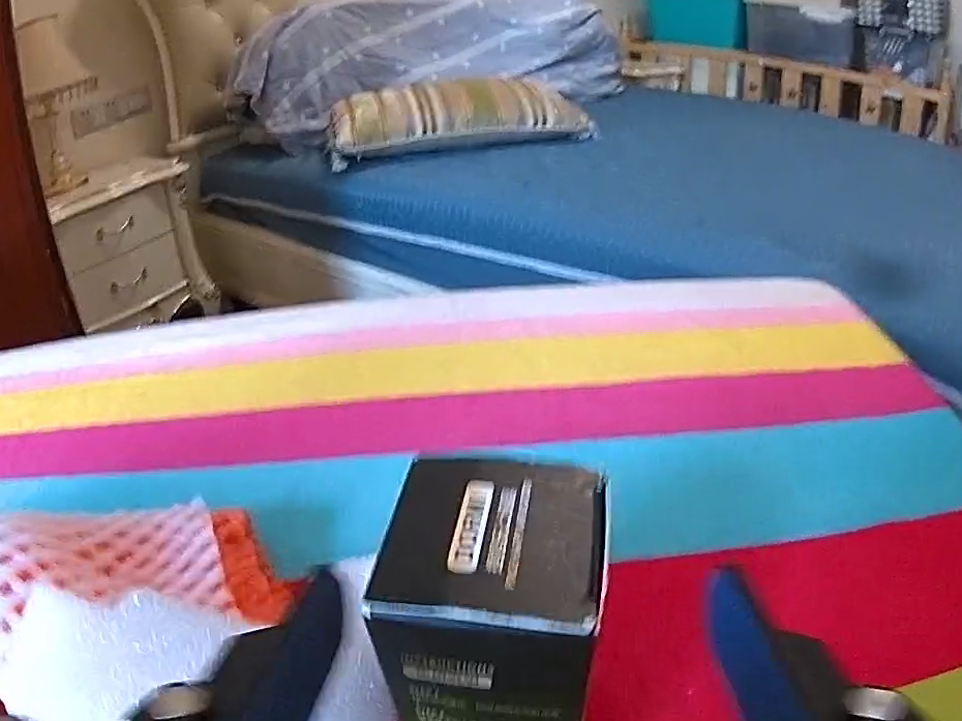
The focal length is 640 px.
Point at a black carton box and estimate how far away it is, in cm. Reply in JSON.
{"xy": [489, 576], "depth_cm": 10.3}
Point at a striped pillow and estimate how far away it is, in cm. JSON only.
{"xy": [444, 114], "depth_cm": 122.1}
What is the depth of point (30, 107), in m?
1.145
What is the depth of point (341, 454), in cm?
26.5
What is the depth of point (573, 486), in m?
0.120
